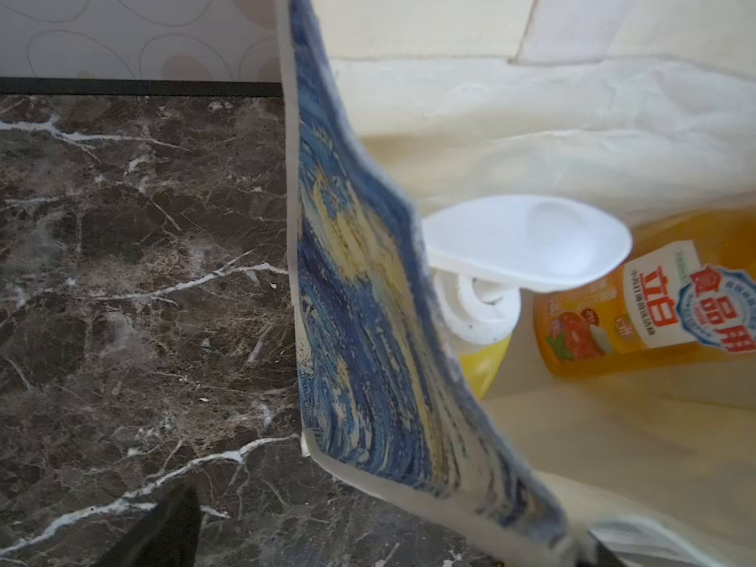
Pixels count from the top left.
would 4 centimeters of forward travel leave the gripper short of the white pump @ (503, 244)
no
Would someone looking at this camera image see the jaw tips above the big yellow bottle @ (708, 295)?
No.
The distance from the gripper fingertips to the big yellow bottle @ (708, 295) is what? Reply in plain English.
Right now, the big yellow bottle @ (708, 295) is 27.0 centimeters from the gripper tips.
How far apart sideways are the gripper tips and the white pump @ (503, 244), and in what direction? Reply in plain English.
To be in line with the white pump @ (503, 244), the fingertips should slide 3.6 centimeters right.
